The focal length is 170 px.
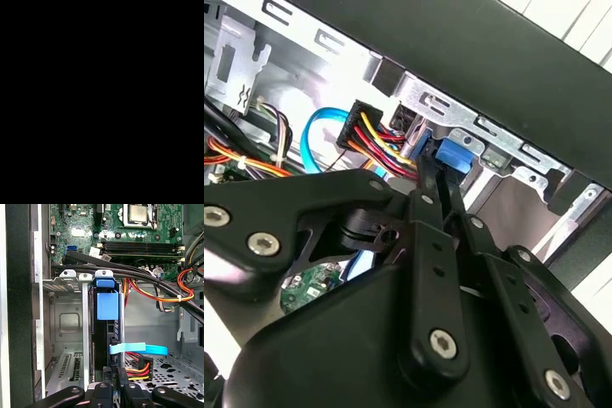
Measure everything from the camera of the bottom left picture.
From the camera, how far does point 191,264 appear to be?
29.9cm

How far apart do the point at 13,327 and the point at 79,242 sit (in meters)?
0.211

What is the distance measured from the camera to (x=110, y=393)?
3.93 inches

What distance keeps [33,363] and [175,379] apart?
194 millimetres

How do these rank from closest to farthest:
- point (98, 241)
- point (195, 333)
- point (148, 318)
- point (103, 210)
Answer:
point (103, 210) < point (195, 333) < point (98, 241) < point (148, 318)

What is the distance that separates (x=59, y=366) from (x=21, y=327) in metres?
0.125

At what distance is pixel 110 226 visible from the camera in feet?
1.002

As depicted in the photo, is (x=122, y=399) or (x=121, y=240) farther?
(x=121, y=240)

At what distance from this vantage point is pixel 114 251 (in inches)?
11.66

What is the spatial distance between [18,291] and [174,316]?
0.295 meters

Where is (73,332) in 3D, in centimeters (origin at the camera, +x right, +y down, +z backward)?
(-5.2, 5.0, -31.2)

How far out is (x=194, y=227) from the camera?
303 millimetres

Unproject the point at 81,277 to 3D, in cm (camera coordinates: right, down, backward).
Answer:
(-1.9, -2.7, -15.9)

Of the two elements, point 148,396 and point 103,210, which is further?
point 103,210

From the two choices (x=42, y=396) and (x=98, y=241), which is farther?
(x=98, y=241)

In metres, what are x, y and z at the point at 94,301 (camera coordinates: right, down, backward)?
(-0.008, -0.004, -0.166)

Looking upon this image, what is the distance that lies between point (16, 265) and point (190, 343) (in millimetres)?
298

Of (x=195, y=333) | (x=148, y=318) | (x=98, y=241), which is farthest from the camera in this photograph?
(x=148, y=318)

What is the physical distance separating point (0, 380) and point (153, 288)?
336 millimetres

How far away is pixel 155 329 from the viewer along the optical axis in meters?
0.333

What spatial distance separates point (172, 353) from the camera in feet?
1.095

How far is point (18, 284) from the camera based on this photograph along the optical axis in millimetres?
139

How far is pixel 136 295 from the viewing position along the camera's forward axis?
329mm
